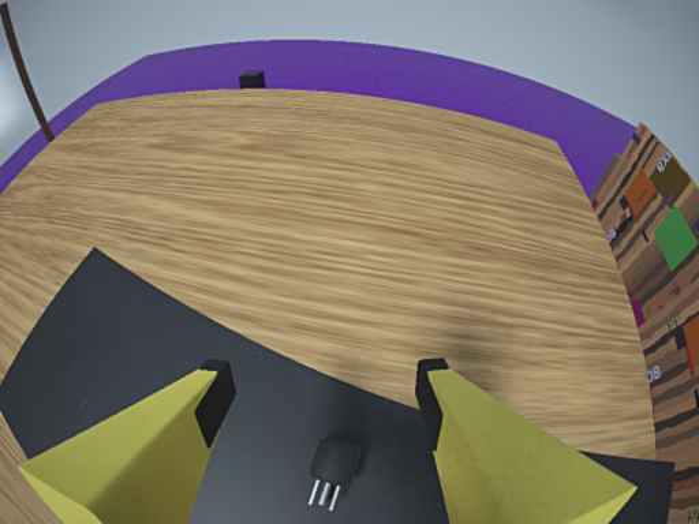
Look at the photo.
(1) Quick check: fingertips to the charger at column 333, row 467, along the approach axis, how far? No need to be exact.
Solution: 0.03 meters
(2) By how much, and which way, is the spot at column 30, row 366 off to the side of the gripper? No need to be exact.
Solution: left: 0.32 meters
(3) Lateral offset, tool tip to the spot at column 231, row 434? No need to be exact.
Solution: left: 0.07 meters
(4) How should the TCP move, along its own three axes, to reach the spot at column 357, row 418? No need to be exact.
Solution: right: 0.02 meters, then down: 0.09 meters, then forward: 0.08 meters
(5) what's the forward distance to the spot at column 30, row 366 from the fingertips along the tool axis
No need to be exact.
Solution: 0.06 meters
(6) In the wrist cam view, is the charger at column 333, row 467 up or down from where the gripper points, and by how much? No need to be exact.
Solution: down: 0.09 meters
